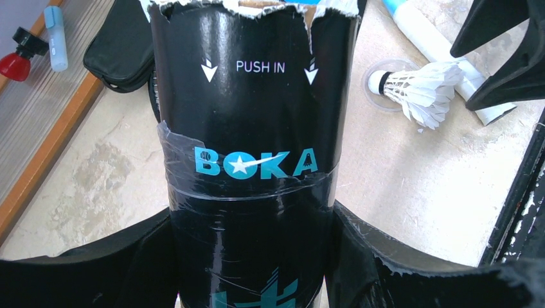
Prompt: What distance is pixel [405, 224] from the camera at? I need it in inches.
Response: Estimated at 11.1 inches.

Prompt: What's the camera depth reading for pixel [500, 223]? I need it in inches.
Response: Its depth is about 10.4 inches.

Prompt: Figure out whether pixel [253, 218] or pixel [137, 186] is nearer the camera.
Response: Pixel [253, 218], it seems.

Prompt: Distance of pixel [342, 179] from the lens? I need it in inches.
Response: It's roughly 12.1 inches from the lens.

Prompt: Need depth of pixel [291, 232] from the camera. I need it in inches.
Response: Close to 3.5 inches.

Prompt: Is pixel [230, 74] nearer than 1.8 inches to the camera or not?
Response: no

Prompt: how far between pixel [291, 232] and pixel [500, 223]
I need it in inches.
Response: That's roughly 11.0 inches.

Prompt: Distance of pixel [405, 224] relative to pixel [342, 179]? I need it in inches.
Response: ~3.1 inches

